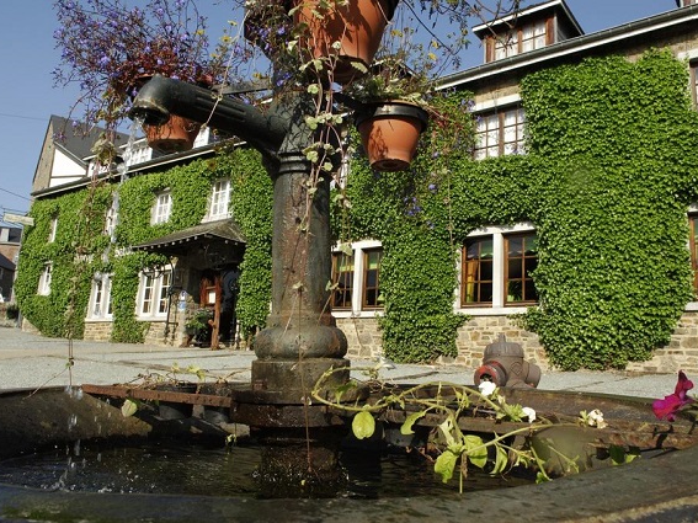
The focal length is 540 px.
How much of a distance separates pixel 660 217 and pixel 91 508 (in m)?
10.2

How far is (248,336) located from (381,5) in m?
12.8

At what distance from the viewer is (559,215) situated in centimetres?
1003

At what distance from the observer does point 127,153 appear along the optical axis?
10.4 ft

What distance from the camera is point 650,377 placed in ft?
27.7

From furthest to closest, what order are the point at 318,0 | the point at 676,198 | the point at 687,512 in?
the point at 676,198, the point at 318,0, the point at 687,512

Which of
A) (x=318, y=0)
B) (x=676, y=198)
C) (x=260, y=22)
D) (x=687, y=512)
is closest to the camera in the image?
(x=687, y=512)

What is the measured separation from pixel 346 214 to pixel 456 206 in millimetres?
9391

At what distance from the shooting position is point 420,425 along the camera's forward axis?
6.46 ft

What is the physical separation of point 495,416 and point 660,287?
336 inches

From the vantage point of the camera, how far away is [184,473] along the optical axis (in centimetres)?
223

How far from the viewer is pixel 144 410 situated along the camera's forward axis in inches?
114

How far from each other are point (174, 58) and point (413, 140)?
1.20m

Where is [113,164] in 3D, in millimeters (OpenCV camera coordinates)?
(-1186, -491, 2725)

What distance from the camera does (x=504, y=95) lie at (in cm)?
1151

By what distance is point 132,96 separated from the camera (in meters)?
2.60

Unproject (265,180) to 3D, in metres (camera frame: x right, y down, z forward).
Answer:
(-2.29, -2.23, 14.76)

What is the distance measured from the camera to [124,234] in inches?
727

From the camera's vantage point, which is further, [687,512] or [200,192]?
[200,192]

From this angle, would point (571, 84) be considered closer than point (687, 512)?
No

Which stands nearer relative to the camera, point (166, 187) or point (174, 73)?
point (174, 73)

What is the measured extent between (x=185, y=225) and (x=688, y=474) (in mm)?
16589

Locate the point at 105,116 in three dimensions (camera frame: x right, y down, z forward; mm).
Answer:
(-1214, -723, 2690)
